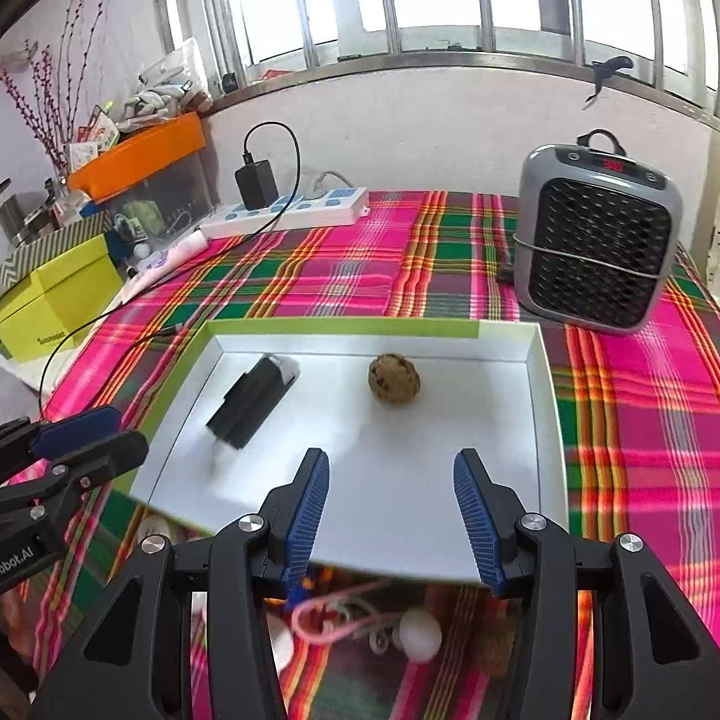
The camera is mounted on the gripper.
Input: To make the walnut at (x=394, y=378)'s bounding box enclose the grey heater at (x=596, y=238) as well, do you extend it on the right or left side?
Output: right
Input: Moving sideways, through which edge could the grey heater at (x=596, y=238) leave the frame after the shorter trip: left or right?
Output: right
